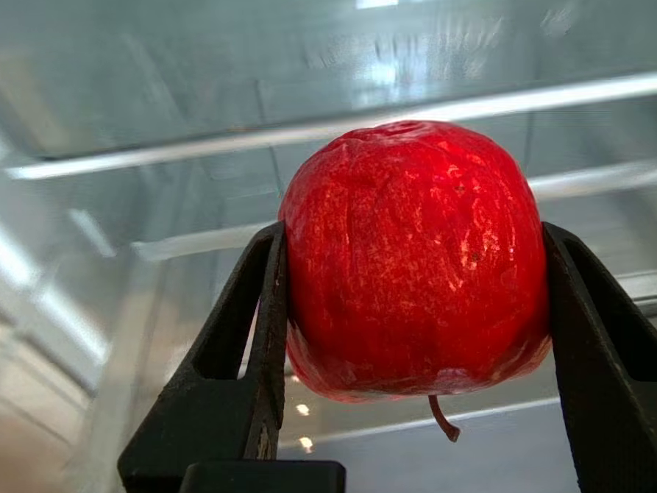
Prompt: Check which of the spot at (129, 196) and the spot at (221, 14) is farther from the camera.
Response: The spot at (129, 196), by depth.

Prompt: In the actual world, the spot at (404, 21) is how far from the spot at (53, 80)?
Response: ~0.163 metres

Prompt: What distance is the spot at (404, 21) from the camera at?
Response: It's 0.217 metres away.

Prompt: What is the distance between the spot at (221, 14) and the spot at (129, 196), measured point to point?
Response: Roughly 0.142 metres in a straight line.

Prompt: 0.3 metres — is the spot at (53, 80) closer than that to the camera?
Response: Yep.

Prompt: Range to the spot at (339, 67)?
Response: Estimated at 0.231 metres.

